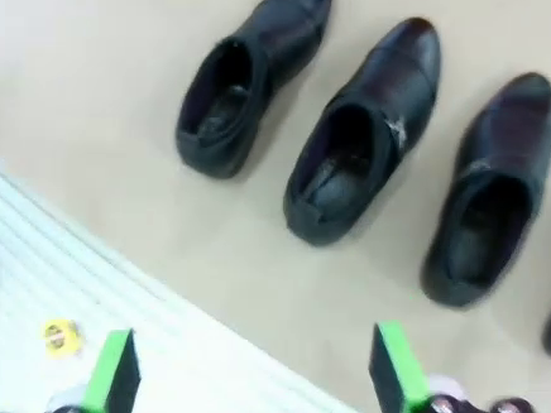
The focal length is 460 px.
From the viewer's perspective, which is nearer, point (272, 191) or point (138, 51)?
point (272, 191)

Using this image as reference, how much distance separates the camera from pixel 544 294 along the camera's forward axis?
418mm

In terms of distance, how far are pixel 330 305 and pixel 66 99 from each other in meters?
0.412

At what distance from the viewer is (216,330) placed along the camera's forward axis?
600mm

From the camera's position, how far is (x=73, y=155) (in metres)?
0.523

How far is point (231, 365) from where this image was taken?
0.588 meters

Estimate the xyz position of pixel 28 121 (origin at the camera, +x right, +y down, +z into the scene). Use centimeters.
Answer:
(-32.8, -11.4, 54.3)

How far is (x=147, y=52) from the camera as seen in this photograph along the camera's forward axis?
531 millimetres

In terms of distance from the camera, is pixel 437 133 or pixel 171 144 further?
pixel 171 144

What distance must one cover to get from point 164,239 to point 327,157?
19.8 cm

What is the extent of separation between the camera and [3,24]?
0.584 meters

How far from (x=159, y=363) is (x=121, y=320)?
84mm

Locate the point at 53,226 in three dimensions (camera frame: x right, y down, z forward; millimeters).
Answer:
(-348, 32, 664)

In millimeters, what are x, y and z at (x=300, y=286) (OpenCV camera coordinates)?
(25, 80, 460)

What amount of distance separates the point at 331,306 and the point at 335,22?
31.7 cm

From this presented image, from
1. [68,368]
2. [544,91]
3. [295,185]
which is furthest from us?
[68,368]

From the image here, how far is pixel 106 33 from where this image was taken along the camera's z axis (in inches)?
21.52

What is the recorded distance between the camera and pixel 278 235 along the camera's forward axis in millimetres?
471

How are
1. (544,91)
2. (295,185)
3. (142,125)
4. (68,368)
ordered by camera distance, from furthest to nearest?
(68,368) → (142,125) → (544,91) → (295,185)

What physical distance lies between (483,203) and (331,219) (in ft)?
0.543

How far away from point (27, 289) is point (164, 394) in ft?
0.926

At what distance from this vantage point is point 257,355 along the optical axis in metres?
0.586
